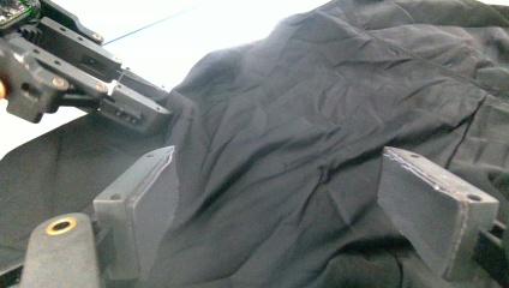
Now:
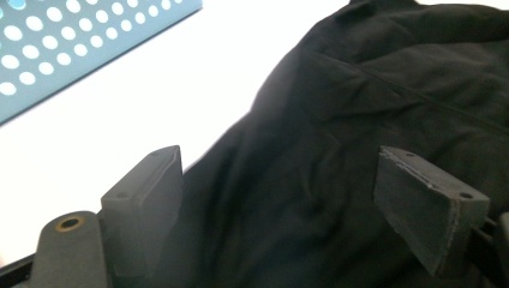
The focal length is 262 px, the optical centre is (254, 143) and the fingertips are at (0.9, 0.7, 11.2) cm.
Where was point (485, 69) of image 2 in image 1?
[465, 41]
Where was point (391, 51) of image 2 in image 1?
[394, 25]
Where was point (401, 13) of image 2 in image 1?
[403, 0]
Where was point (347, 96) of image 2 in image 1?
[354, 49]
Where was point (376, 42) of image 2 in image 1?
[382, 17]
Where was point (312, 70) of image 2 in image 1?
[325, 26]
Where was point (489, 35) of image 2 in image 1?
[472, 22]
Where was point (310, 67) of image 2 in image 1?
[323, 24]
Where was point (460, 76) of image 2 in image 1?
[445, 43]
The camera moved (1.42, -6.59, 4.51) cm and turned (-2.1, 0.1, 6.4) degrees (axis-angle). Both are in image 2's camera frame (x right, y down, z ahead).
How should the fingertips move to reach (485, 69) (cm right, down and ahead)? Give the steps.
Match in image 1: (465, 41)
Lens distortion: small
With the camera's turn undone = (465, 41) rotated by (2.1, -0.1, -6.4) degrees = (454, 7)
Shift in y = 7 - 69 = -62 px
Pixels from centre = 7 - 143 = -136 px
Depth = (focal length * move down - pixels from centre * move ahead) / shift = (262 * (-6.59) - (-136) * 4.51) / (-62) = (-1726.58 - (-613.36)) / (-62) = -1113.22 / (-62) = 18.0 cm
Right of the camera ~ 16.1 cm
Down from the camera ~ -5.2 cm
Offset = (right, down, depth) - fingertips = (16.1, -5.2, 18.0) - (0.9, 0.7, 11.2) = (15.2, -5.9, 6.8) cm
Would the fingertips close on that exact spot? no
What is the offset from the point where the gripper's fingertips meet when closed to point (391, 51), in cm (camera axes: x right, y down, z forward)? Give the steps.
Match in image 1: (394, 25)
Lens distortion: small
With the camera's turn undone = (394, 25) rotated by (2.1, -0.1, -6.4) degrees = (381, -2)
Shift in y = -2 - 51 = -53 px
Pixels from centre = -2 - 143 = -145 px
Depth = (focal length * move down - pixels from centre * move ahead) / shift = (262 * (-6.59) - (-145) * 4.51) / (-53) = (-1726.58 - (-653.95)) / (-53) = -1072.63 / (-53) = 20.2 cm
Right of the camera ~ 10.7 cm
Down from the camera ~ -7.2 cm
Offset = (right, down, depth) - fingertips = (10.7, -7.2, 20.2) - (0.9, 0.7, 11.2) = (9.8, -7.9, 9.0) cm
Would the fingertips close on that exact spot? no
